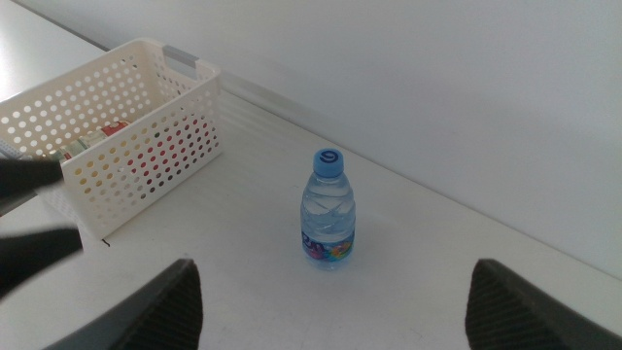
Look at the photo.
Centered and lined up on top of the round blue cap at (x=328, y=157), would the bottle at (x=327, y=205) extend past both ends of it?
yes
If a report wrongly lists one of the round blue cap at (x=328, y=157) or the bottle at (x=327, y=205) as the larger, which one does it list?
the round blue cap
